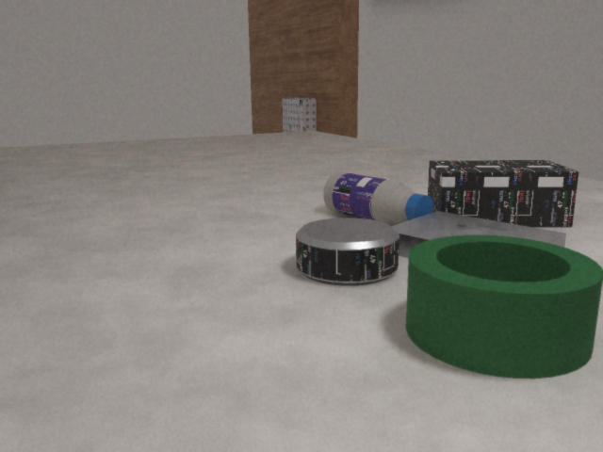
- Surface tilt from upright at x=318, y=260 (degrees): 0
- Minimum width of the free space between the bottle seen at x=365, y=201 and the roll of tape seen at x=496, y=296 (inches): 7
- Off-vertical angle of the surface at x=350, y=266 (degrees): 0
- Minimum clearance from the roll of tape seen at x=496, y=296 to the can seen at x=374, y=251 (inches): 2
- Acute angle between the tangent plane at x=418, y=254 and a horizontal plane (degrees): 0
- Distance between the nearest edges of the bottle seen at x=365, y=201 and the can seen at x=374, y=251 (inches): 3
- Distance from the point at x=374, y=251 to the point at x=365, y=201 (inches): 7
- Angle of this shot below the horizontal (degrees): 15
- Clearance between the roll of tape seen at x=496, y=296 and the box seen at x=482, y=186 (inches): 8
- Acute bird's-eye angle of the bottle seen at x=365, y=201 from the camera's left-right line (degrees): 50
